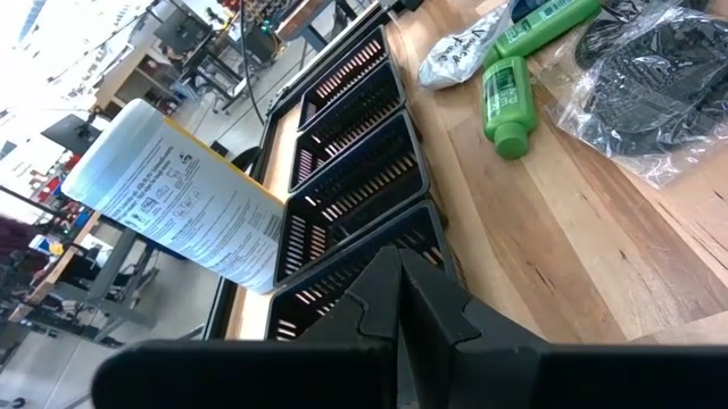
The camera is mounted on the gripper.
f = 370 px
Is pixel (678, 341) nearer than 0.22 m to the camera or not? yep
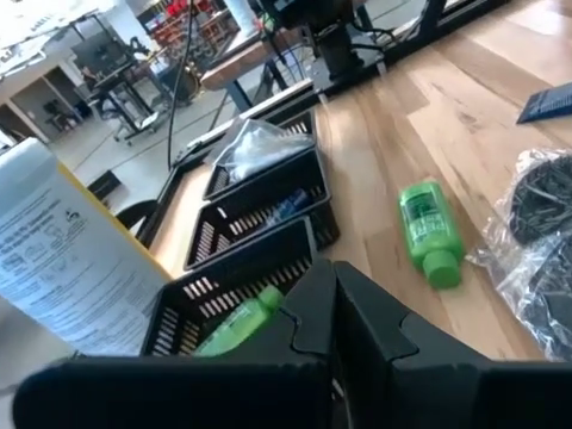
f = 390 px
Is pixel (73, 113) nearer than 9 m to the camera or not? yep
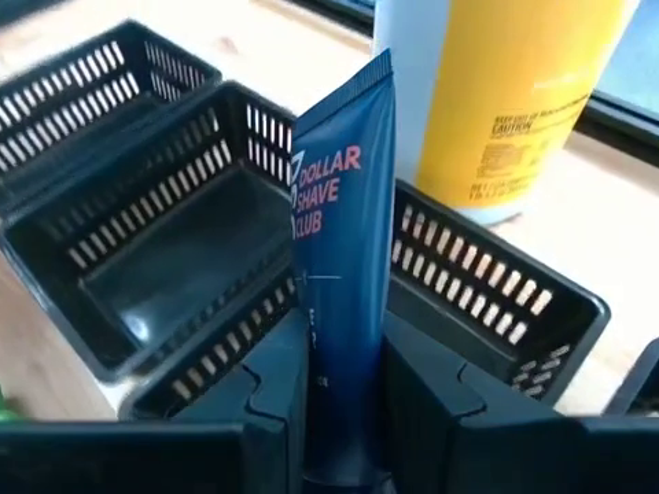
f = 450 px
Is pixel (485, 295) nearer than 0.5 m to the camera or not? yep
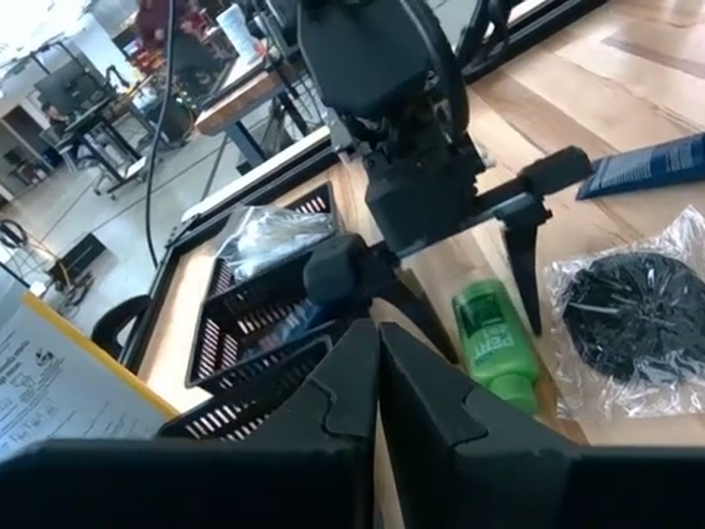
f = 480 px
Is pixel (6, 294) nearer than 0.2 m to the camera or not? nope
